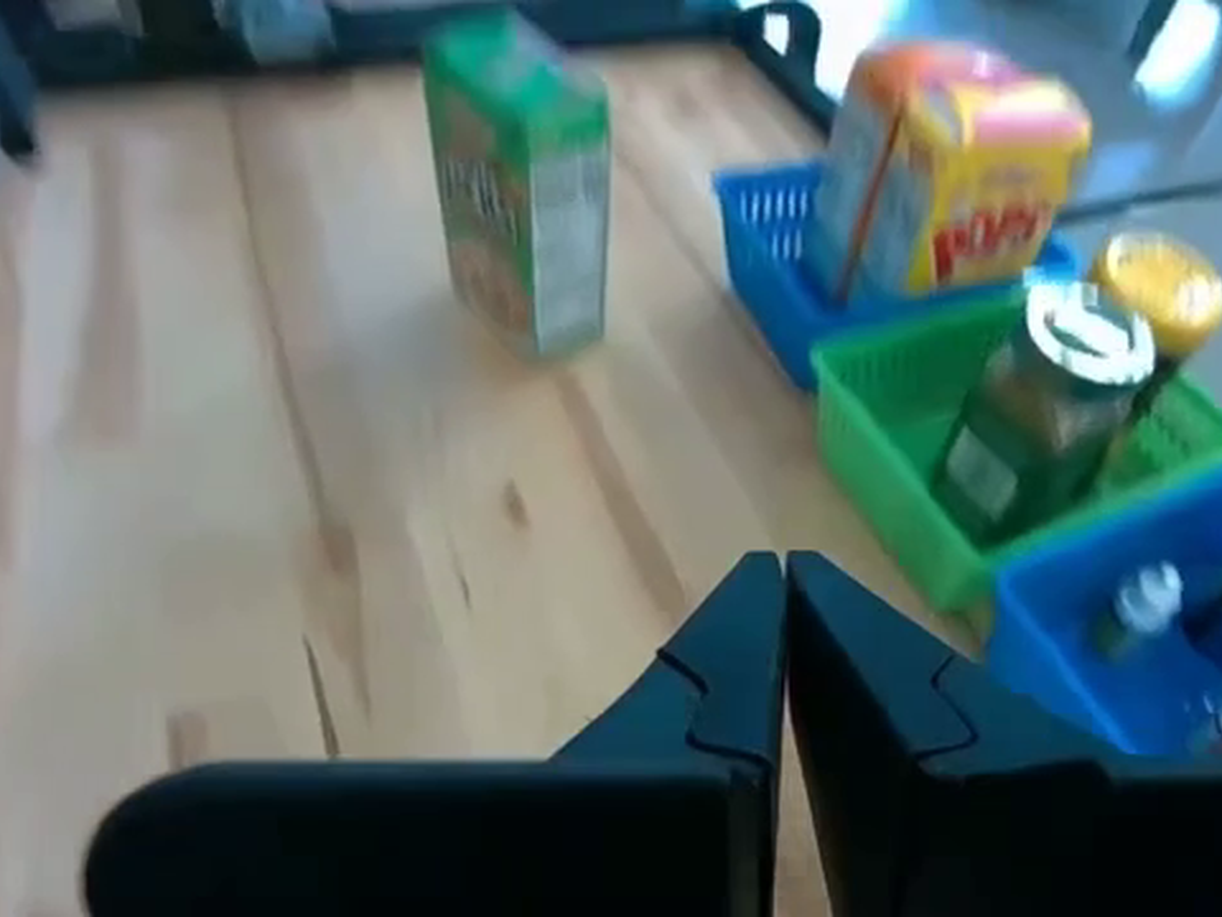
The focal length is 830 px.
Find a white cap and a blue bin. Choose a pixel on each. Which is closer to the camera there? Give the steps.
White cap: pixel (1151, 589), depth ≈ 29.3 cm
Blue bin: pixel (762, 194), depth ≈ 41.8 cm
Comparison: 29.3 < 41.8
Answer: white cap
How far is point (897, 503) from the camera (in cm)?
31.4
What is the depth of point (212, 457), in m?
0.331
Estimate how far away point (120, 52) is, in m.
0.484
